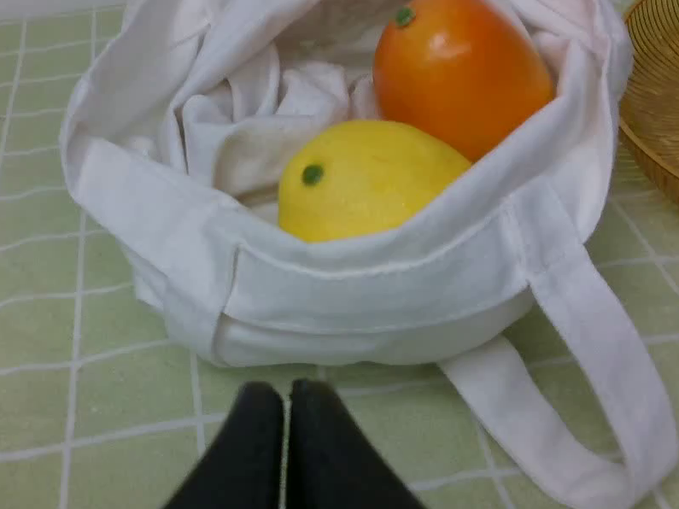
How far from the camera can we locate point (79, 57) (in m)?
0.489

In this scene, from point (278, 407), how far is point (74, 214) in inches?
11.64

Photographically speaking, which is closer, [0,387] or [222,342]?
[222,342]

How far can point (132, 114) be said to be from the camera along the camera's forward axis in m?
0.293

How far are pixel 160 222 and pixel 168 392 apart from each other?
0.075 metres

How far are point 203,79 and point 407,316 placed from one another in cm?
13.1

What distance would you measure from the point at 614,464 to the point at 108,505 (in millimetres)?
169

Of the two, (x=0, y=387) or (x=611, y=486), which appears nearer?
(x=611, y=486)

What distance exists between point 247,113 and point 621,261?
0.171 meters

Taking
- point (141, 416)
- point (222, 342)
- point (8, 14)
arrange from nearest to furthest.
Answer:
point (222, 342), point (141, 416), point (8, 14)

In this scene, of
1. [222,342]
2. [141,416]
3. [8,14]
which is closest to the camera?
[222,342]

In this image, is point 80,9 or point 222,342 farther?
point 80,9

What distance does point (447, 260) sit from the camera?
0.221m

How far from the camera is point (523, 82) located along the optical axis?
27.0 cm

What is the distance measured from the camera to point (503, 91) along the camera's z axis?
0.267m

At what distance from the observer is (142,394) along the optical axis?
11.44 inches

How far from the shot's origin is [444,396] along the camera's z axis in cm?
29.0

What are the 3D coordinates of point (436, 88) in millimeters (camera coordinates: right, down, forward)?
(33, -57, 269)

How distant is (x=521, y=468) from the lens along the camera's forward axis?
0.266m

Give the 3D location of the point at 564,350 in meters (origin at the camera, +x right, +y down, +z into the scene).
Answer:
(0.085, 0.037, 0.304)

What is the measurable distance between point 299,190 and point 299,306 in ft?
0.147

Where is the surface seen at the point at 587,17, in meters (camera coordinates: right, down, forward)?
(0.084, -0.081, 0.274)

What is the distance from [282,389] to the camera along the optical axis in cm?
29.0
